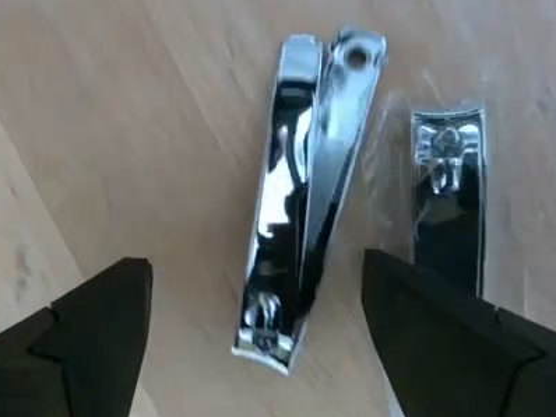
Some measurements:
Wrist camera up/down from the gripper's centerline toward the silvery nail clipper at (301, 196) ... up
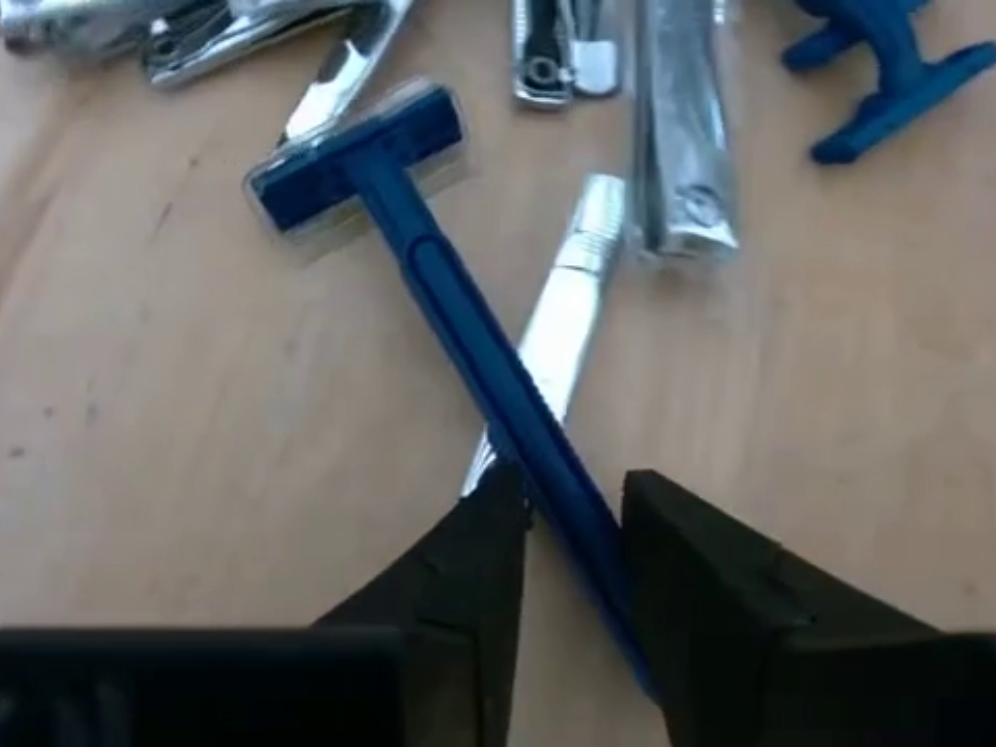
Wrist camera up/down from the gripper's centerline toward the little silvery tube at (552, 335) ... up
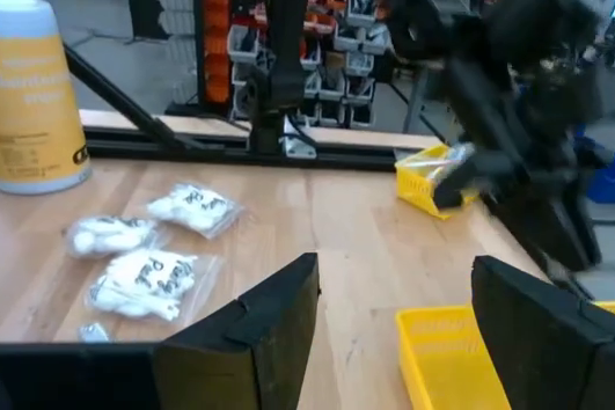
Wrist camera up/down from the gripper's centerline toward the packets at (147, 277) ... down
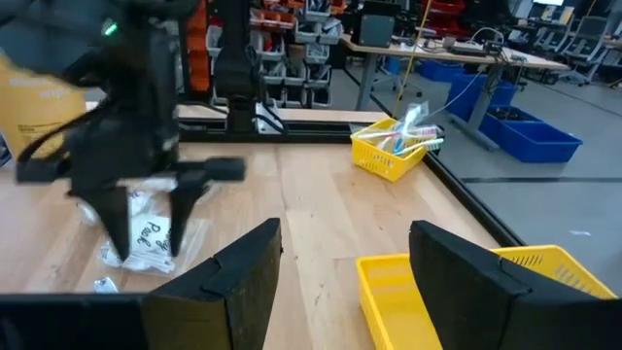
Wrist camera up/down from the gripper's centerline toward the packet at (146, 233) ... down
